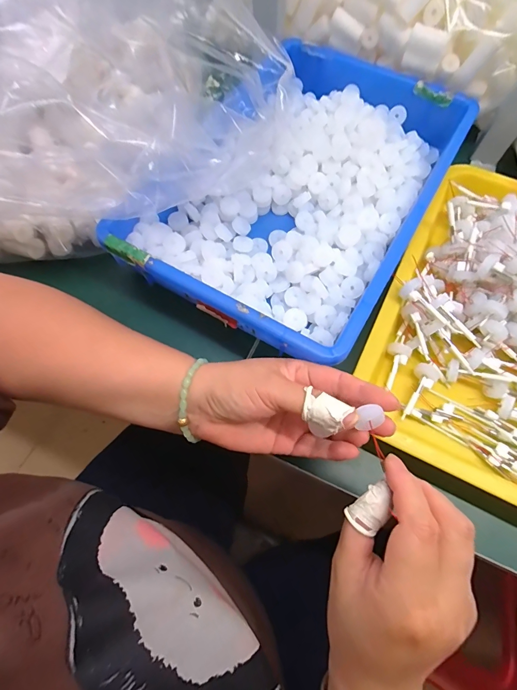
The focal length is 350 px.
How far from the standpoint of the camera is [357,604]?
0.641 feet

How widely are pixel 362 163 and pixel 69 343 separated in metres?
0.333

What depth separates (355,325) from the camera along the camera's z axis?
0.277 metres

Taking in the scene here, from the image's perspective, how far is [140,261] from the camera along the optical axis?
297mm

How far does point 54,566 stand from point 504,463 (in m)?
0.337

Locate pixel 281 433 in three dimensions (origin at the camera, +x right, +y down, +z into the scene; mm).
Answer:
(18, 67, 265)

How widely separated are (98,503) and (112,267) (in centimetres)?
22.5

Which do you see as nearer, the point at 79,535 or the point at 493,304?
the point at 79,535

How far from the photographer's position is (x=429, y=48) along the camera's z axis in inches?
15.01

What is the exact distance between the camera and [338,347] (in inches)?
10.47

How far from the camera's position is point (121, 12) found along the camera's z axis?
339 mm

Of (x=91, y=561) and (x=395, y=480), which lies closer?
(x=395, y=480)

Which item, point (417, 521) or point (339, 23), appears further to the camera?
point (339, 23)

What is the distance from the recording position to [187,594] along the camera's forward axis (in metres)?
0.246

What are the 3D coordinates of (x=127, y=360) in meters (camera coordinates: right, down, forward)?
(-0.098, 0.012, 0.259)

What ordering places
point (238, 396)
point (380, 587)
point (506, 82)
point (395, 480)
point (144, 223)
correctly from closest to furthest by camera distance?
point (380, 587)
point (395, 480)
point (238, 396)
point (144, 223)
point (506, 82)

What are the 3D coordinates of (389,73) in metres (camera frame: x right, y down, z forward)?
(0.153, -0.319, 0.407)

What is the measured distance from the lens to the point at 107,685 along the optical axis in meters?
0.191

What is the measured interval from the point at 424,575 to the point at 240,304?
0.206m

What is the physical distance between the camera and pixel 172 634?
22.6 centimetres

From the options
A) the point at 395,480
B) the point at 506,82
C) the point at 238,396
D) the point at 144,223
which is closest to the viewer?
the point at 395,480

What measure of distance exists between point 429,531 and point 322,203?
0.316 m

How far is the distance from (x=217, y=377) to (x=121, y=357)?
2.96 inches
